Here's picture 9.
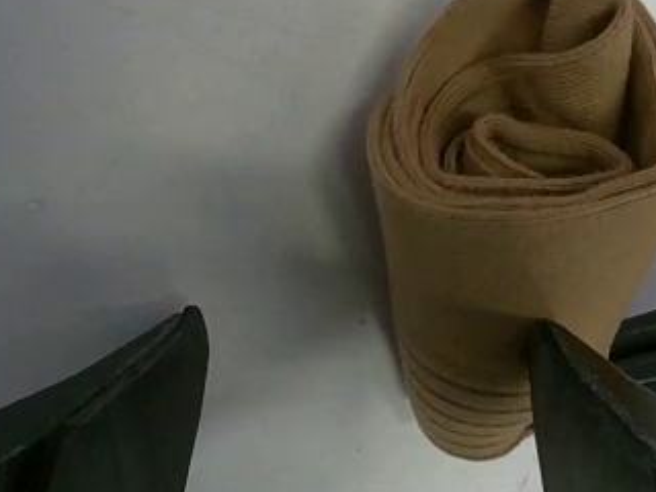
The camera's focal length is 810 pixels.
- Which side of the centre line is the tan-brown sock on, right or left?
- right
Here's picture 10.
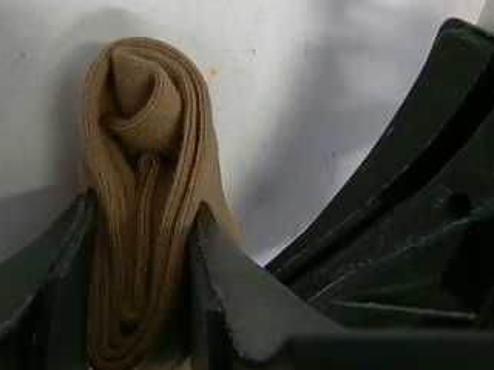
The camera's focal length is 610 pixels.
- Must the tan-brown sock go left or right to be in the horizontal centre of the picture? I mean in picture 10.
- right
